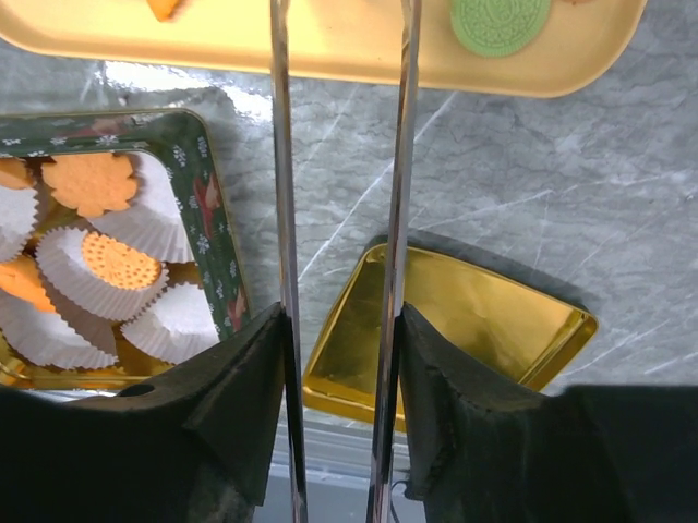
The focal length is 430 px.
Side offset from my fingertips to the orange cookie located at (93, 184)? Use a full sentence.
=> The off-center distance of the orange cookie located at (93, 184) from the gripper centerline is 14 cm left.
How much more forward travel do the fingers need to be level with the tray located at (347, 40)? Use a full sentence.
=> The remaining forward travel before the fingers are even with the tray located at (347, 40) is 13 cm.
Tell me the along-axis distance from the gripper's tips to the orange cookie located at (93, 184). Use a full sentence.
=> The orange cookie located at (93, 184) lies ahead of the gripper tips, along the gripper axis, by 10 cm.
